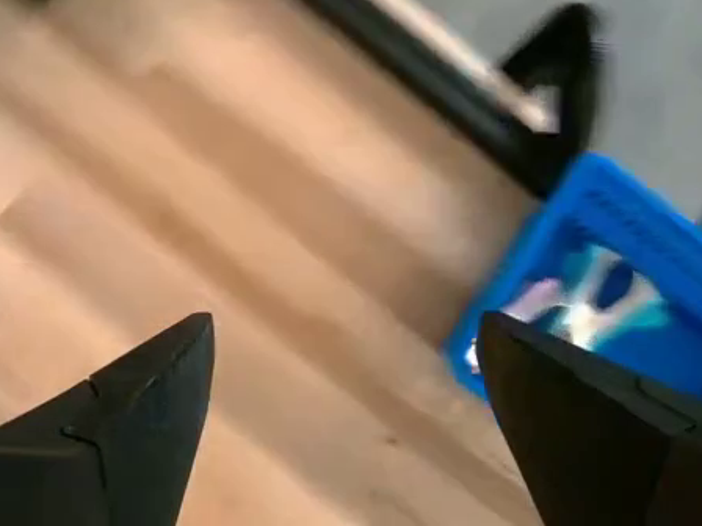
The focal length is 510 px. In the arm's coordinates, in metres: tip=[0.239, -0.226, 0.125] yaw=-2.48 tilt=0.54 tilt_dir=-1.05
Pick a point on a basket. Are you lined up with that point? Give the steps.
Basket: at (626, 291)
Going straight down, the gripper lands at: (302, 333)
Gap right in the picture ≈ 0.164 m
Gap up in the picture ≈ 0.022 m
Picture right, in the arm's axes = (cos(yaw), sin(yaw)) = (cos(-2.48), sin(-2.48)) = (-0.789, -0.614)
Picture up, in the arm's axes = (-sin(yaw), cos(yaw)) = (0.614, -0.789)
Move = gap right × picture right + gap up × picture up = 0.164 × (-0.789, -0.614) + 0.022 × (0.614, -0.789) = (-0.116, -0.118) m
Target = tip + move = (0.239, -0.226) + (-0.116, -0.118) = (0.123, -0.344) m
Distance to move = √((-0.116)² + (-0.118)²) = 0.165 m
Lined up (within 0.02 m)? 0.165 ≥ 0.02, so no
